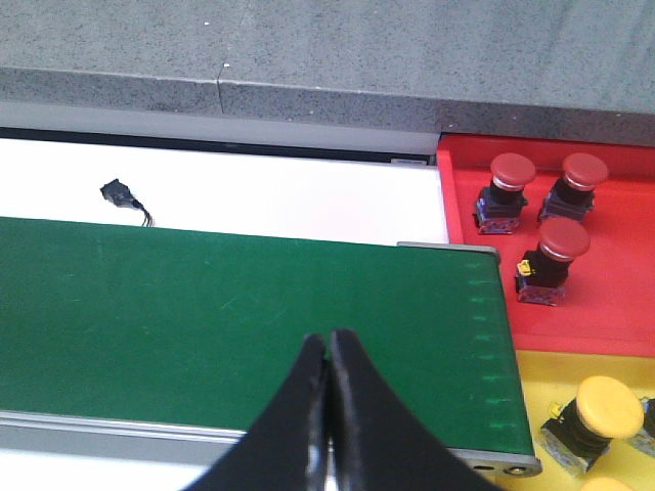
The yellow button at [610, 409] width in cm?
3.8 centimeters
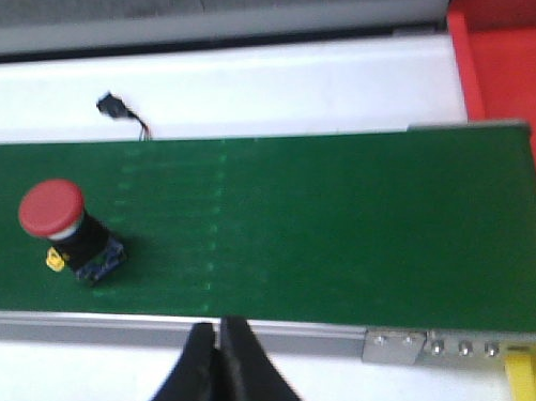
The red button at [52, 206] width in cm?
3.7 centimeters
